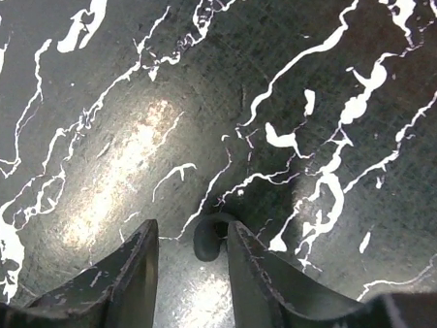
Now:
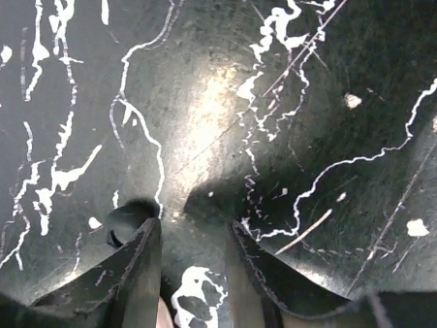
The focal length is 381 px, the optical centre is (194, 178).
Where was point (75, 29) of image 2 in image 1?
[326, 243]
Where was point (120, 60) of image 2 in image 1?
[361, 285]
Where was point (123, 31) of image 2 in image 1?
[375, 264]
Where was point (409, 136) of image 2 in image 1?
out of view
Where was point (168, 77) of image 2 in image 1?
hidden
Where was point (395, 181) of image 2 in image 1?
out of view
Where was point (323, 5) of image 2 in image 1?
out of view
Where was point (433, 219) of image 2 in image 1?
out of view
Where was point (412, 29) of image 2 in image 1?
out of view
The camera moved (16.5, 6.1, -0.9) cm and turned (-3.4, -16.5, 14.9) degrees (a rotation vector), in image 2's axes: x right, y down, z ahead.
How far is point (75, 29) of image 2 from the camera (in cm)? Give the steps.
Same point in image 1: (326, 243)
Lens distortion: small
With the camera's turn undone = (326, 243) rotated by (3.4, 16.5, -14.9) degrees = (476, 171)
Disparity in x = 476 − 75 = 401 px
Pixels from centre = 476 − 194 = 282 px
Depth = (focal length × move right − pixels from centre × move ahead) / disparity = (381 × 16.5 − 282 × (-0.9)) / 401 = (6286.5 − (-253.8)) / 401 = 6540.3 / 401 = 16.3 cm
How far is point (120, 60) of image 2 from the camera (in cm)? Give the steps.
Same point in image 1: (361, 285)
Lens distortion: small
With the camera's turn undone = (361, 285) rotated by (3.4, 16.5, -14.9) degrees = (537, 209)
Disparity in x = 537 − 120 = 417 px
Pixels from centre = 537 − 194 = 343 px
Depth = (focal length × move right − pixels from centre × move ahead) / disparity = (381 × 16.5 − 343 × (-0.9)) / 417 = (6286.5 − (-308.7)) / 417 = 6595.2 / 417 = 15.8 cm
